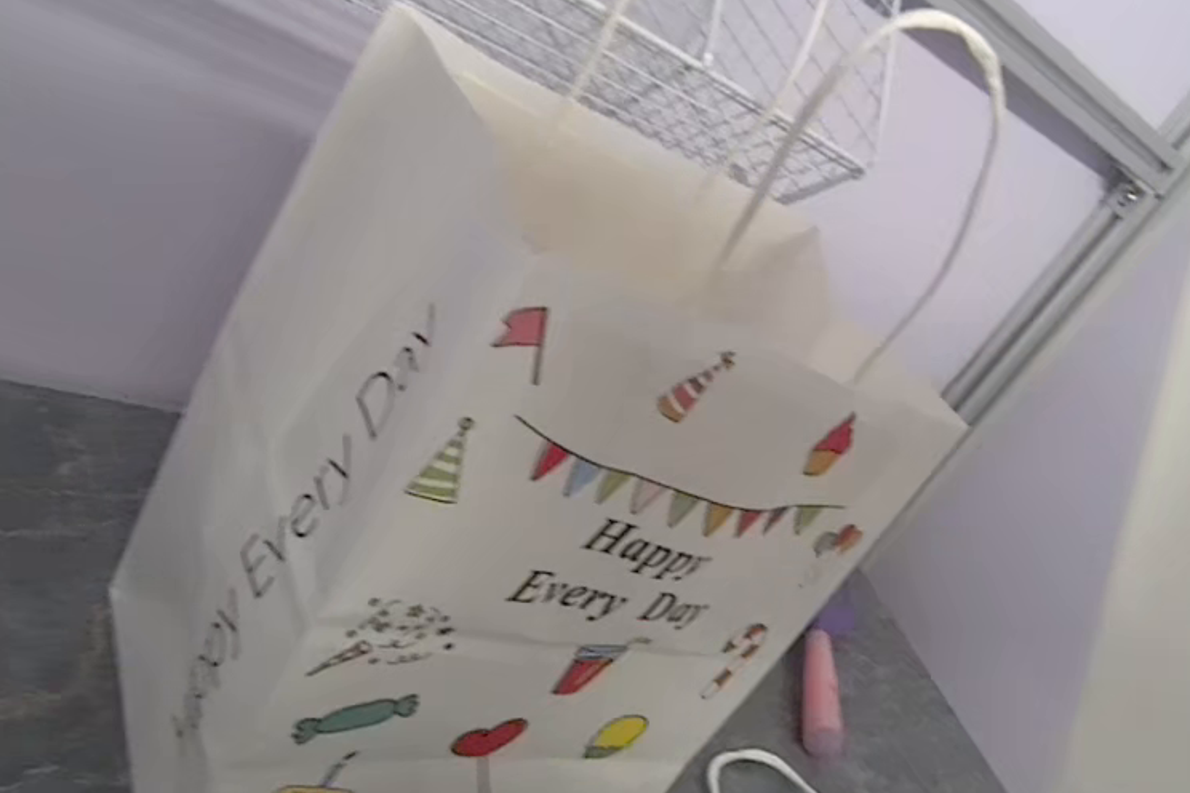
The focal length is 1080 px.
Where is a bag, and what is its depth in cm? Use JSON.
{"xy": [539, 462], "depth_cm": 32.7}
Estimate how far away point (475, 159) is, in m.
0.32
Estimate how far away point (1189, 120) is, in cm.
82.5
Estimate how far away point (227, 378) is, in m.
0.39
